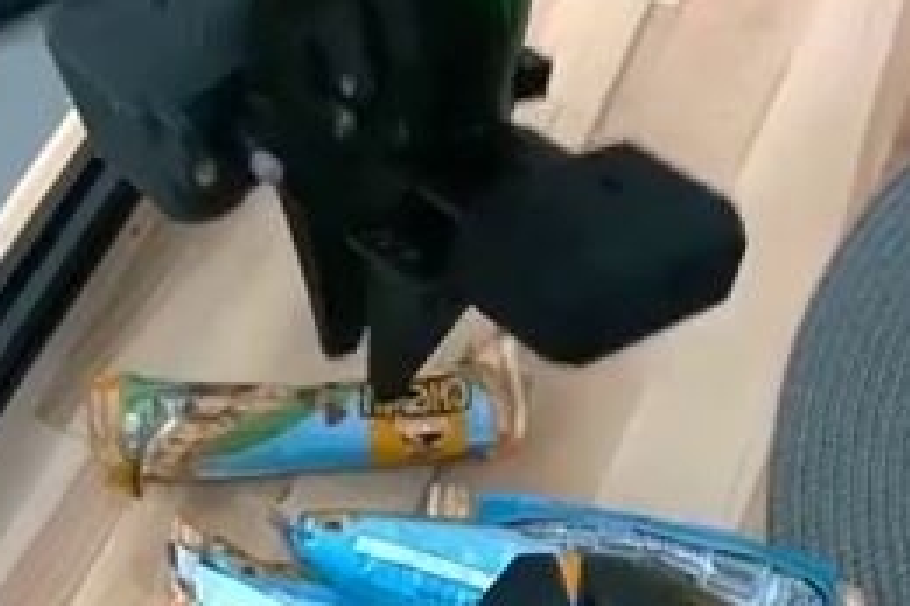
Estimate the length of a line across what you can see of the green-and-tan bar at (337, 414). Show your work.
Actual size ≈ 13.0 cm
Endpoints: (93, 435), (519, 400)
Size in the image = √((519 - 93)² + (435 - 400)²) = 427 px
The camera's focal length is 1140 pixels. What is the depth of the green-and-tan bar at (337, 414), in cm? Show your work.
Depth = focal length · actual size / size in the image = 1140 · 13.0 / 427 = 34.7 cm
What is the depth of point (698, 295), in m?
0.25
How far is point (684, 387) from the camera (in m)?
0.37
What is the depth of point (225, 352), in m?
0.37
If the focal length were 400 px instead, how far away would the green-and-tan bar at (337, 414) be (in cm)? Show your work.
Depth = focal length · actual size / size in the image = 400 · 13.0 / 427 = 12.2 cm
